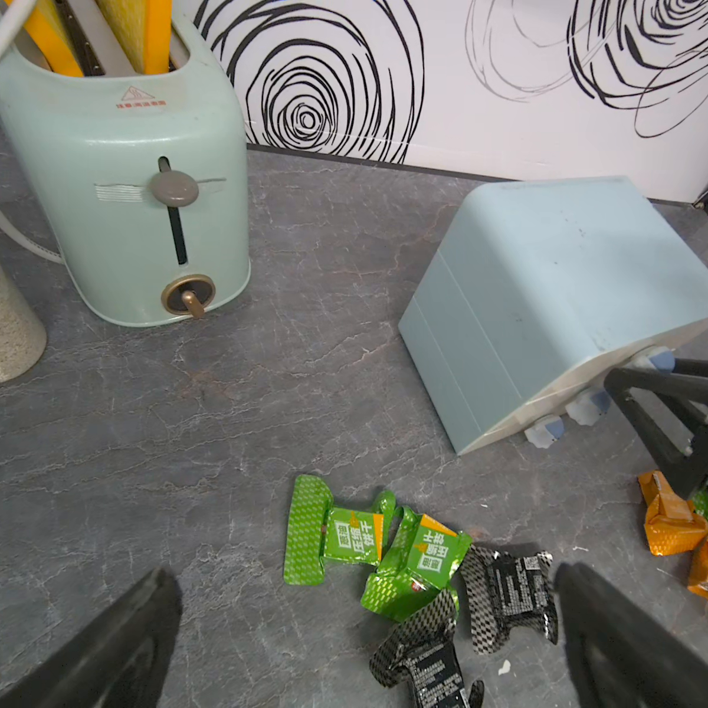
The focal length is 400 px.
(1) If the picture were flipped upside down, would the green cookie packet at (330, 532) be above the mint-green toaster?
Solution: Yes
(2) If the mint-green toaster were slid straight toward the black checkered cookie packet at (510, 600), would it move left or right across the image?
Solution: Right
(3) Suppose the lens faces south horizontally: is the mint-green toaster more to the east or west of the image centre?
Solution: East
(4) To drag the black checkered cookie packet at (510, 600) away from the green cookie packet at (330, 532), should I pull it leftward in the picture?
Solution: No
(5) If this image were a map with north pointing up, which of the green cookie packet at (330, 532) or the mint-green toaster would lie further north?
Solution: The mint-green toaster
